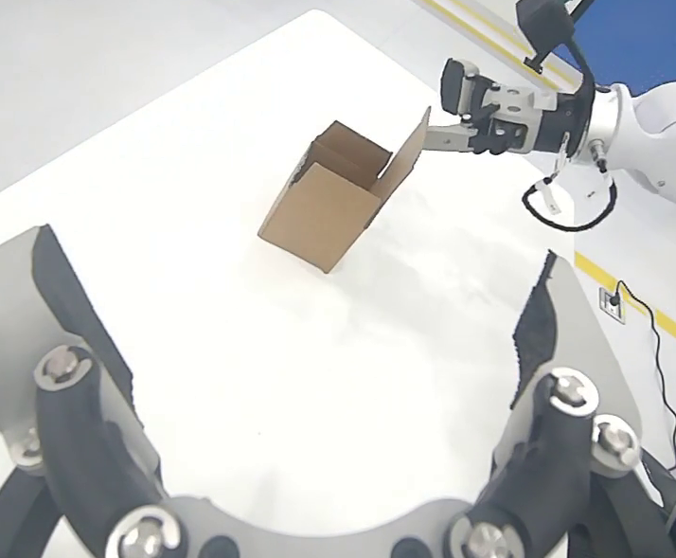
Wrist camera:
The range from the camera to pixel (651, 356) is 1.7 m.
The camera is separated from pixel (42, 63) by 1.2 m.
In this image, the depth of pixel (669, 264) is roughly 2.2 m.
